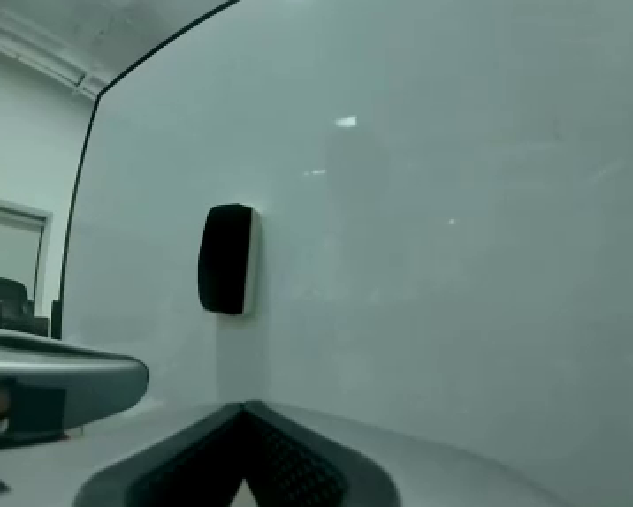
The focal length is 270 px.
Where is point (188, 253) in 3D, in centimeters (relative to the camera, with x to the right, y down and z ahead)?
(-15.3, -0.1, 29.7)

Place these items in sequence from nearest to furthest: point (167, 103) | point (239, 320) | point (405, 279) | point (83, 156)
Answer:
point (405, 279) → point (239, 320) → point (167, 103) → point (83, 156)

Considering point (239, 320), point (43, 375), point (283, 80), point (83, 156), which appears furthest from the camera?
point (83, 156)

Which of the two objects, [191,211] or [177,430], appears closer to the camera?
[177,430]

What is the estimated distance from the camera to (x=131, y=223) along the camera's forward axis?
0.34 m

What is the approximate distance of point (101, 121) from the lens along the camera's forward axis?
0.45 metres

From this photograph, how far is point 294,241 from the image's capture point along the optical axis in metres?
0.26

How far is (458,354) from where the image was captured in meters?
0.20

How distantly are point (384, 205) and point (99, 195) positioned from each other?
0.49 metres

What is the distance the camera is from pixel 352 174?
0.835ft

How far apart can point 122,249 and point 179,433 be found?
380 mm

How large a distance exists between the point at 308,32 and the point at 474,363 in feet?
1.32

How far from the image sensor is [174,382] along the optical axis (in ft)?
0.89

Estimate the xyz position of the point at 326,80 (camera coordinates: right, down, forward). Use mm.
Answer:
(20, -194, 282)

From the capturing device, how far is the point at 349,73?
275mm

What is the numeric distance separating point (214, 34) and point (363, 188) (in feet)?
1.28

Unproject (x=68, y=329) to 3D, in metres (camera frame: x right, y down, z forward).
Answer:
(-0.482, 0.151, 0.366)

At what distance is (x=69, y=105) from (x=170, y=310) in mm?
2494

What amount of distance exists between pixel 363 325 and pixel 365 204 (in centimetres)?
10.6

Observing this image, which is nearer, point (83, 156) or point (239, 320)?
point (239, 320)

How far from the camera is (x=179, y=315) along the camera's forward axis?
28.5cm

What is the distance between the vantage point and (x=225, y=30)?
357 mm

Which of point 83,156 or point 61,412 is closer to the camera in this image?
point 61,412
